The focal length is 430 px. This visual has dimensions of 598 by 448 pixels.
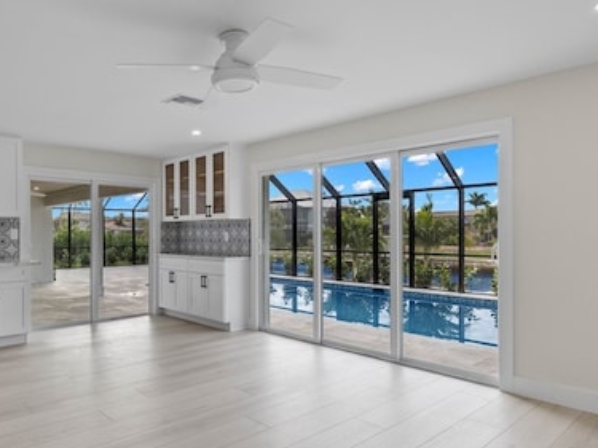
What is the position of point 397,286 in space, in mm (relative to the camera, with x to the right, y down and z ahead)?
(875, 587, 4258)

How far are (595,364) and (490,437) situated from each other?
1.07m

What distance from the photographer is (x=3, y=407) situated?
2680 mm

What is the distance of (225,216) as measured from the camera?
17.9 ft

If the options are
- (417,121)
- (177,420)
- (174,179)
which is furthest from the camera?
(174,179)

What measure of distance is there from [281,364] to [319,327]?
0.93 meters

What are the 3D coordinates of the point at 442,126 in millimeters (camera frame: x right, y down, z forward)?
(1174, -821, 4022)

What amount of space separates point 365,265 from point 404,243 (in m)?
0.69

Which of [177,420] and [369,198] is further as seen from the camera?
[369,198]

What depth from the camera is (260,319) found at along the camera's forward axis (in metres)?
5.48

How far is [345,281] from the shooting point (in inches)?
205

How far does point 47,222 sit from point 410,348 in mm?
4923

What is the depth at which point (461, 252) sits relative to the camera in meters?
4.51

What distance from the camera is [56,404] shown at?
2789 millimetres

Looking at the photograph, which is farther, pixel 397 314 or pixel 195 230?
pixel 195 230

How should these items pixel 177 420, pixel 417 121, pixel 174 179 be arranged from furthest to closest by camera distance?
pixel 174 179 → pixel 417 121 → pixel 177 420

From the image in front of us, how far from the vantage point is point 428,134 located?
4081 millimetres

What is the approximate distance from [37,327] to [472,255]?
5.03 meters

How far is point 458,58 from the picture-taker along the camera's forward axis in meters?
3.12

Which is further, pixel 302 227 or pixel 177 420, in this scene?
pixel 302 227

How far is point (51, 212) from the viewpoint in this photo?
5.66 m

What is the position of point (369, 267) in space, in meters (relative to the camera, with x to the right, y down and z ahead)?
(0.71, 0.47, 4.88)

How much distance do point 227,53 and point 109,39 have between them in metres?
0.71
